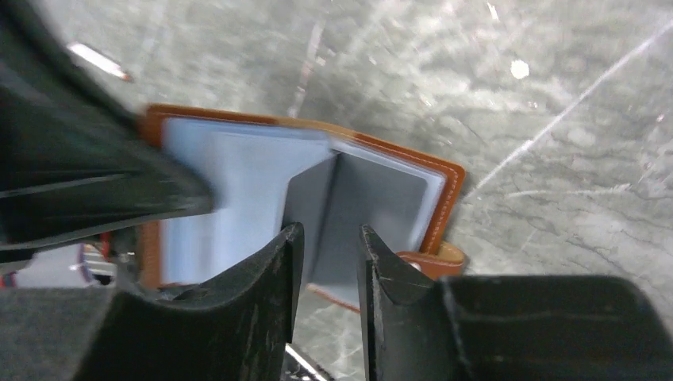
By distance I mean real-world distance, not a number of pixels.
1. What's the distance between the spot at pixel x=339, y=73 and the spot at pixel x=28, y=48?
About 140 mm
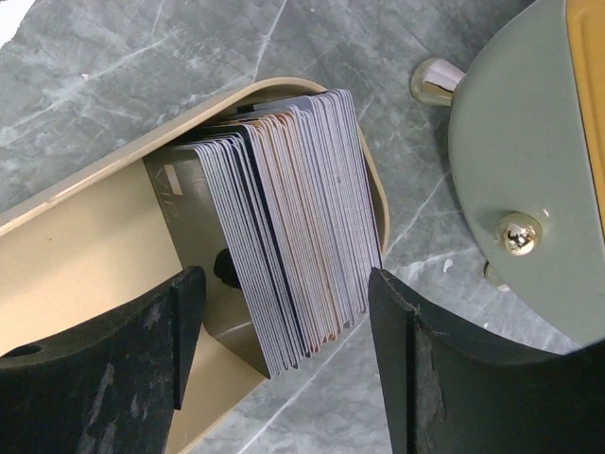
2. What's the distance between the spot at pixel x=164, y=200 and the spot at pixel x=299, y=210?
About 58 mm
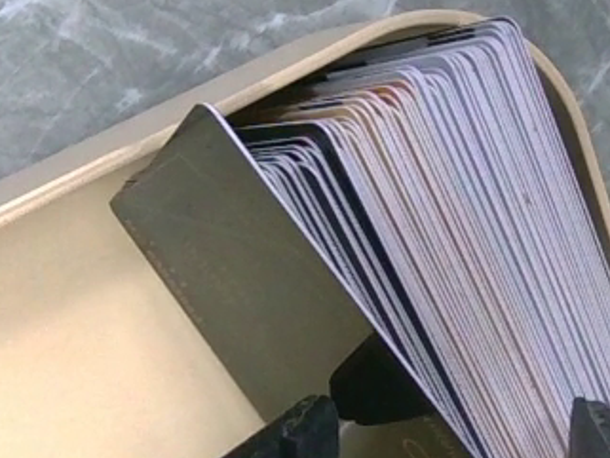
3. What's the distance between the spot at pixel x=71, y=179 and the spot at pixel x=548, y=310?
About 83 mm
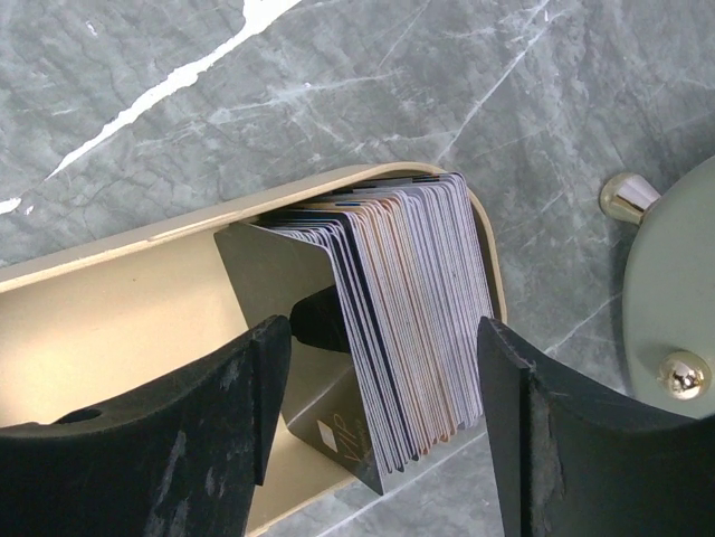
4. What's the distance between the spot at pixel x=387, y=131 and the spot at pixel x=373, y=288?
About 87 mm
